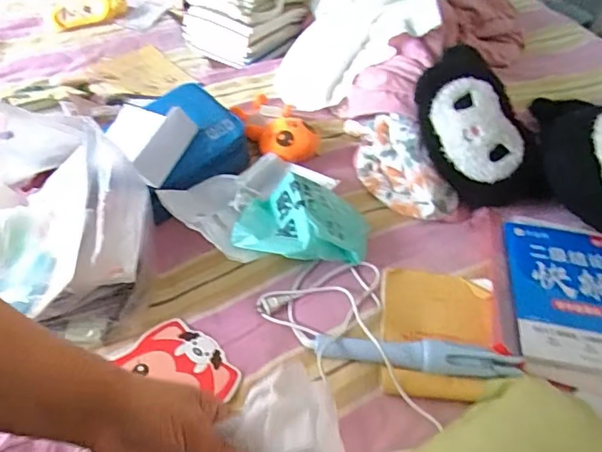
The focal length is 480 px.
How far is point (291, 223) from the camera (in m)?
0.75
